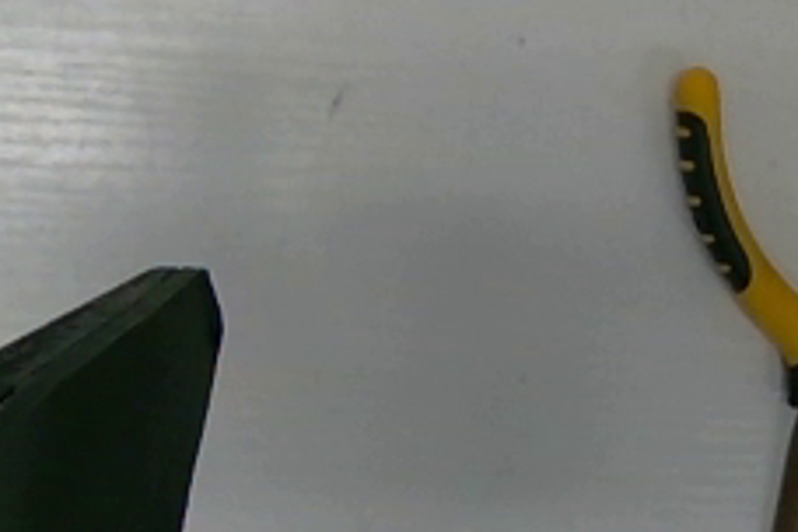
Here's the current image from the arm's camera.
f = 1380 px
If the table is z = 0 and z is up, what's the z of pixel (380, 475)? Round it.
It's 0 centimeters up.
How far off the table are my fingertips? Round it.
The tips are 21 centimeters up.
